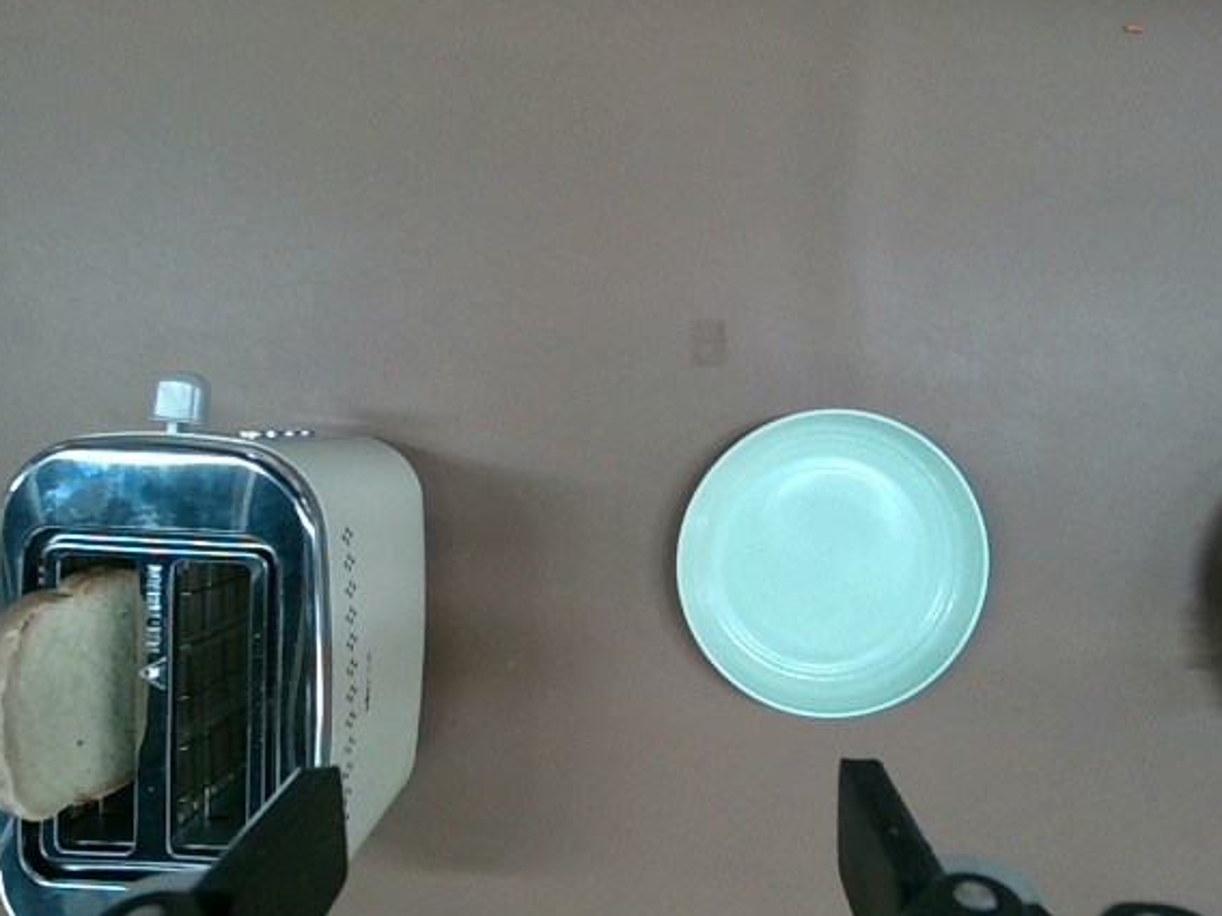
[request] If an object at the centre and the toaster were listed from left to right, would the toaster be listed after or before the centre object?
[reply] before
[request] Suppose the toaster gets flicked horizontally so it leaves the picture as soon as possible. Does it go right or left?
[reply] left
